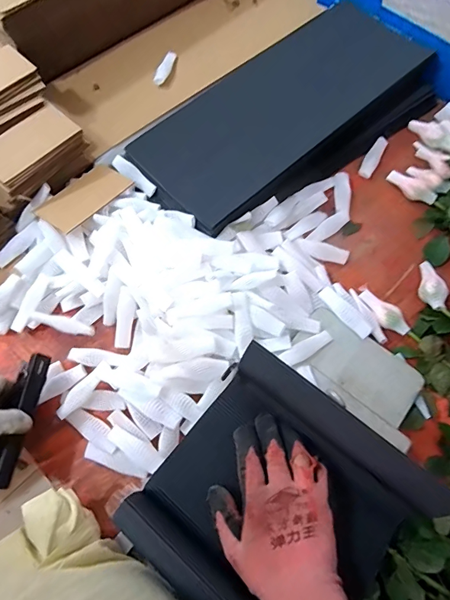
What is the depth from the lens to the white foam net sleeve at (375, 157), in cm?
67.5
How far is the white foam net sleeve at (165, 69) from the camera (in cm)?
72.2
